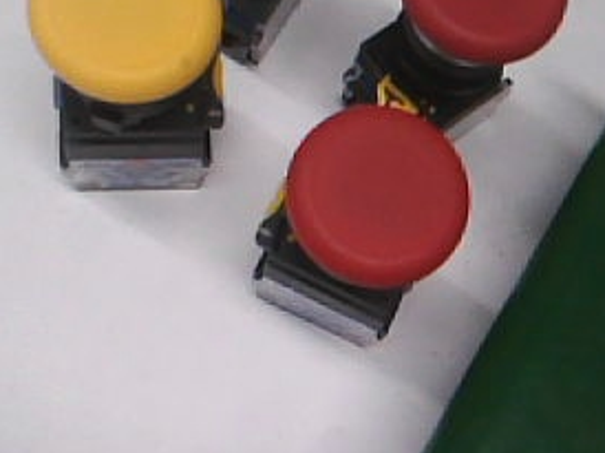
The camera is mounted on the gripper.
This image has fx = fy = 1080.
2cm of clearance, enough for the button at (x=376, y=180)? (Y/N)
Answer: N
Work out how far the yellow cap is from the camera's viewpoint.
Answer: It's roughly 22.1cm from the lens.
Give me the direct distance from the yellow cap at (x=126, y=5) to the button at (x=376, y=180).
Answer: Estimated: 6.2cm.
